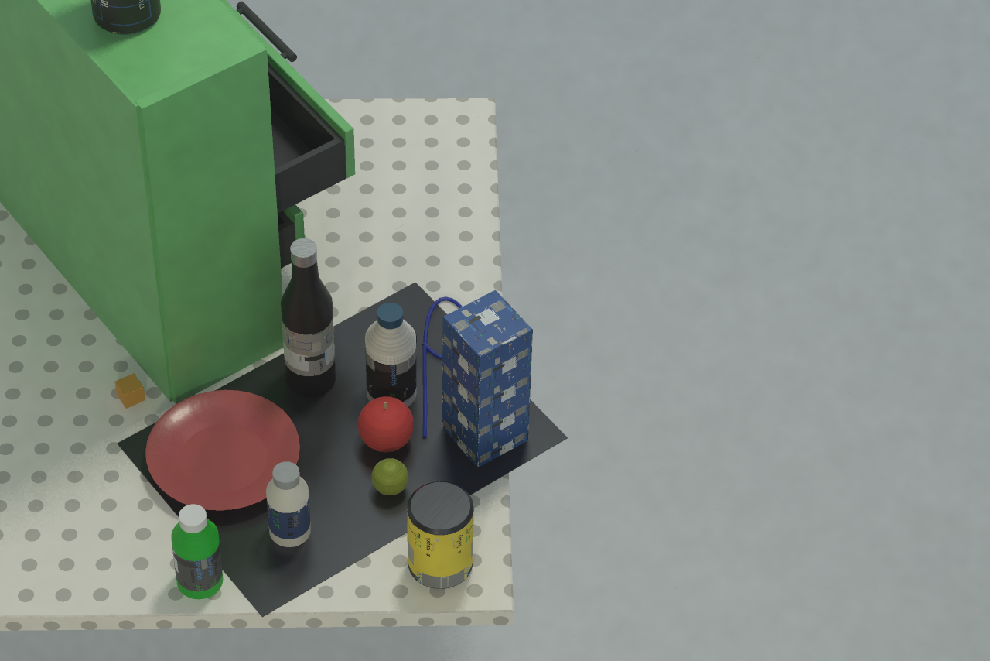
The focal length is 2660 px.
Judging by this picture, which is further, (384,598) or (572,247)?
(572,247)

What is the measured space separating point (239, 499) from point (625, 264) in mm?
1505

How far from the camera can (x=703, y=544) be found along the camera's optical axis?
4065 mm

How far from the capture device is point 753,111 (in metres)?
4.69

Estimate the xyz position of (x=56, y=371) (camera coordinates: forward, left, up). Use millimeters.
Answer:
(3203, 527, -50)

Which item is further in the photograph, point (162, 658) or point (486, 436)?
point (162, 658)

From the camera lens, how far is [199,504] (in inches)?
120.11

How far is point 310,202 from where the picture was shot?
339.5 cm

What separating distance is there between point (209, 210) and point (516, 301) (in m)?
1.45

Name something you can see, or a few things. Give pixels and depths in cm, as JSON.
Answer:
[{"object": "bottle", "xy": [308, 326], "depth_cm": 308.4}]

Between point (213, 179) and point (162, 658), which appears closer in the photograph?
point (213, 179)

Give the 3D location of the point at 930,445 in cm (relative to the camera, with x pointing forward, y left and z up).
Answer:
(420.0, -68.7, -18.1)

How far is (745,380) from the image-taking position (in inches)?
168.58

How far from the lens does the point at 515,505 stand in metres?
4.11

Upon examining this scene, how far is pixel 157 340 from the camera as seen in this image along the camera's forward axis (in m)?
3.11

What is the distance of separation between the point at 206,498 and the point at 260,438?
112mm

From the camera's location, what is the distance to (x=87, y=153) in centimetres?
300.8

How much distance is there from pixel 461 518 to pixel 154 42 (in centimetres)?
61.6
